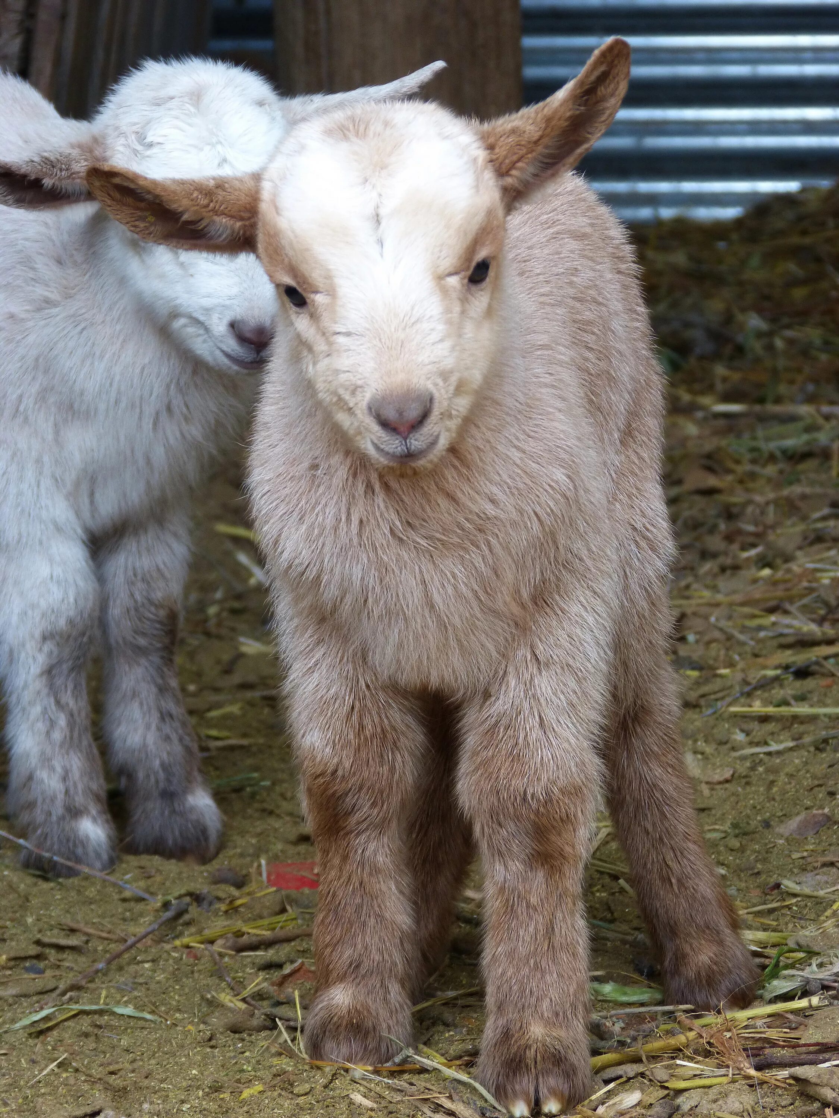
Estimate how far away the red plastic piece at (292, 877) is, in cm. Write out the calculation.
Endpoints: (266, 878), (318, 875)
Real size ≈ 15.8 cm
Size in pixels = √((318 - 266)² + (878 - 875)²) = 52 px
Focal length ≈ 1540 px
Depth = focal length · real size / size in pixels = 1540 · 15.8 / 52 = 467.9 cm
